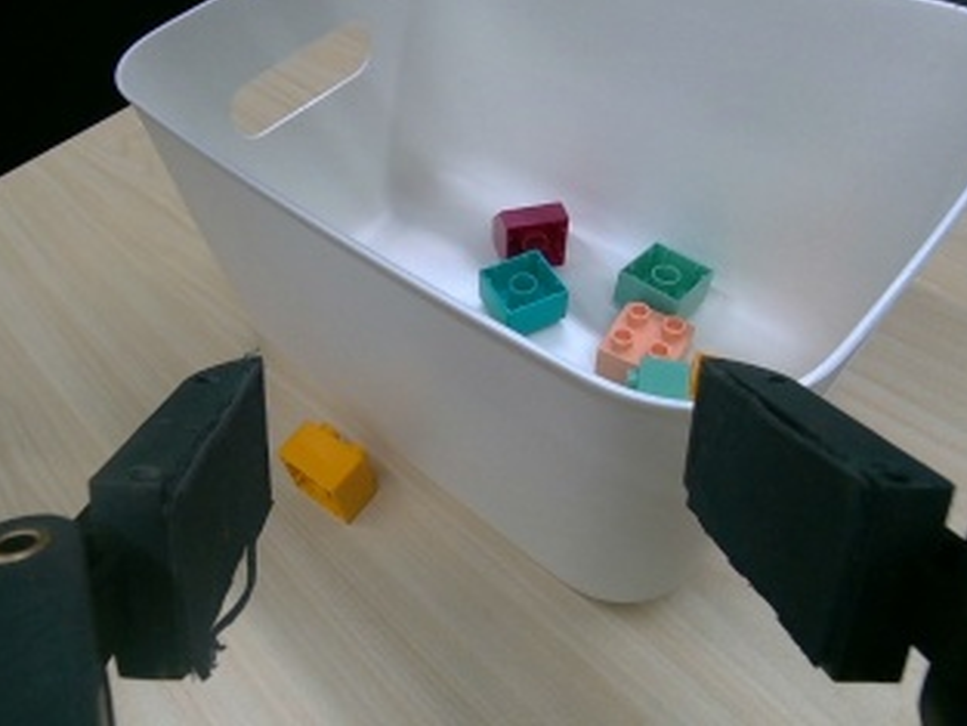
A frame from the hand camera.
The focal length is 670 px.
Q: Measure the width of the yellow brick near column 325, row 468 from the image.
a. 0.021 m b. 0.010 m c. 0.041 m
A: c
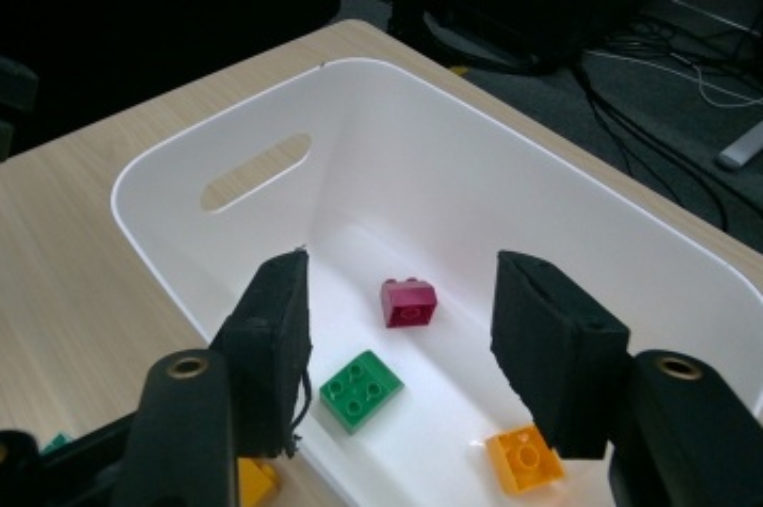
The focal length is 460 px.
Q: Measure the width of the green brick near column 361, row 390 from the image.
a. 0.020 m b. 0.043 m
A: b
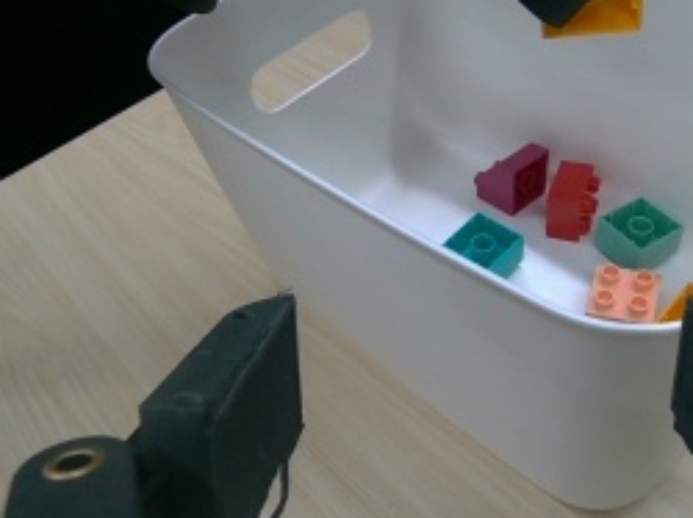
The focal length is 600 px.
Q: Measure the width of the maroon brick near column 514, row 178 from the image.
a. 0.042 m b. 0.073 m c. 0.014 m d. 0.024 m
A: a
